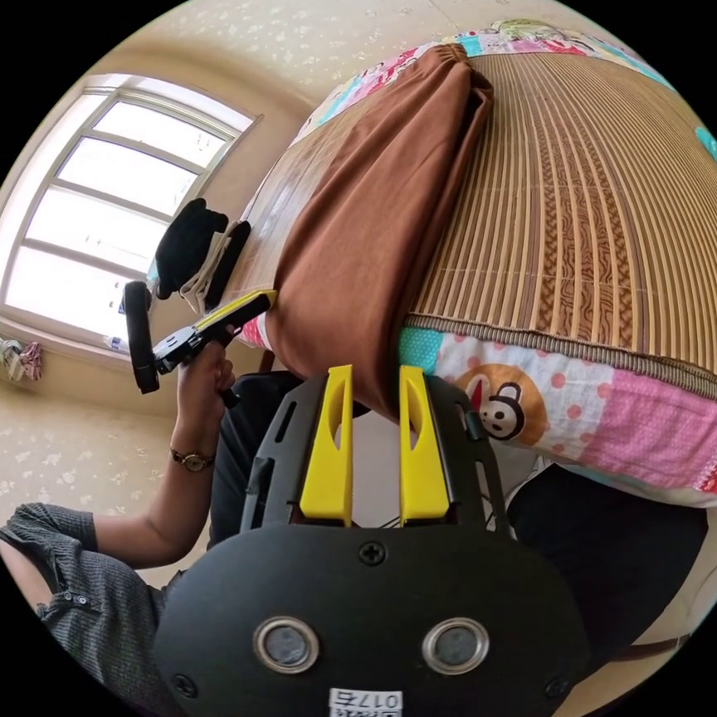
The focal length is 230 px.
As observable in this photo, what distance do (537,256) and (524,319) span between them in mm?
48

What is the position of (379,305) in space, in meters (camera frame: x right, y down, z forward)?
(0.015, -0.039, 0.167)

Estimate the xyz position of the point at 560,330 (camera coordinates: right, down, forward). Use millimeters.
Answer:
(110, -18, 97)

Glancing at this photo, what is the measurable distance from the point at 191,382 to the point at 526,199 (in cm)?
38.3

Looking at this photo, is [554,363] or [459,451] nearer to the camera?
[459,451]

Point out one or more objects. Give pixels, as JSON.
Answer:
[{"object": "window", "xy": [114, 209]}, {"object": "patchwork quilt", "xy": [605, 415]}]

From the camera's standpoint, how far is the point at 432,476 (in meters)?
0.064

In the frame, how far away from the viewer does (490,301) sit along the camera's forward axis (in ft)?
0.427

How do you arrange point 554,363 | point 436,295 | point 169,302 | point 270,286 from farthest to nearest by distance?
point 169,302 > point 270,286 > point 436,295 > point 554,363

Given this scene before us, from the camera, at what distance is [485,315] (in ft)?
0.428

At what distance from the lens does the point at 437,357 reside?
14.8 centimetres

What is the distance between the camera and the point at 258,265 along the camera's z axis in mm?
470

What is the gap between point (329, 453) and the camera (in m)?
0.073

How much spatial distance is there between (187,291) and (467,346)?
81.3 centimetres

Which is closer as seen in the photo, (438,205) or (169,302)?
(438,205)

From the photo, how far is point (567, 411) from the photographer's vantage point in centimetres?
9.0

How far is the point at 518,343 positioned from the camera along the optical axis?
11.3cm
